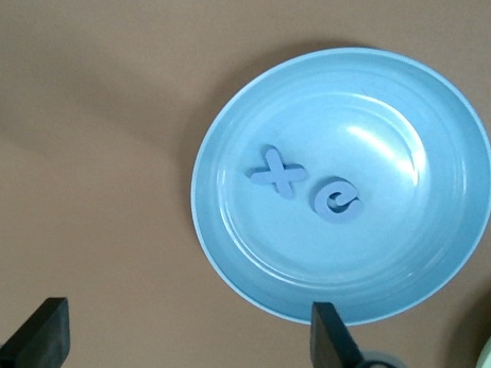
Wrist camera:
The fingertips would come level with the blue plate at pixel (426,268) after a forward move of 12.6 centimeters.
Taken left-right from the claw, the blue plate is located 15.9 centimeters right.
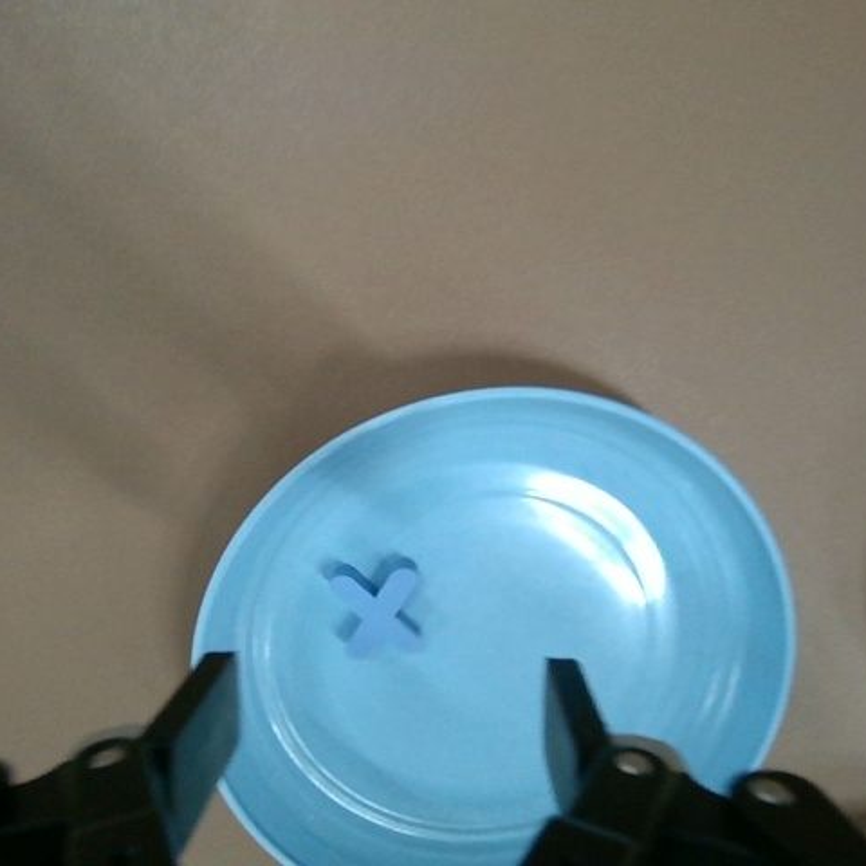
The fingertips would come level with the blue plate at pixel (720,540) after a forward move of 7.0 centimeters.
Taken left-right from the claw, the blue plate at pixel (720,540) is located 10.5 centimeters right.
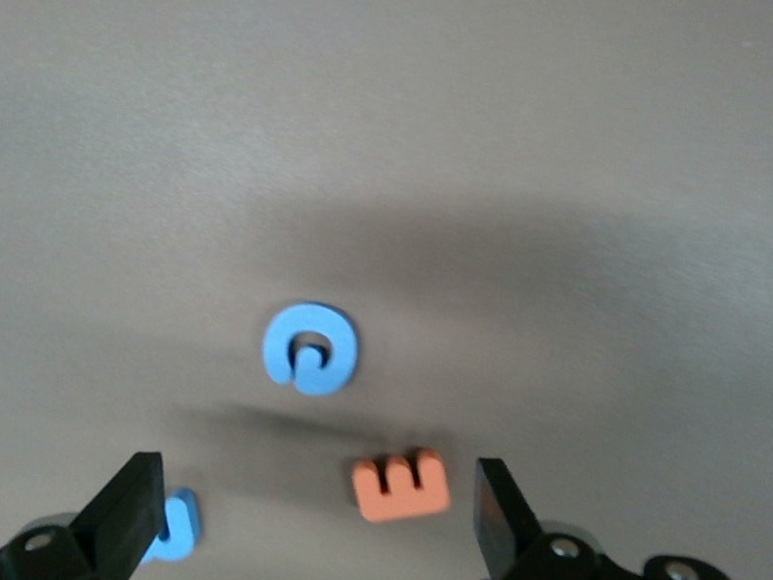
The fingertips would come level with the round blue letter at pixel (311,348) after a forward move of 2.2 centimeters.
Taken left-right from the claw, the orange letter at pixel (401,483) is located 2.7 centimeters right.
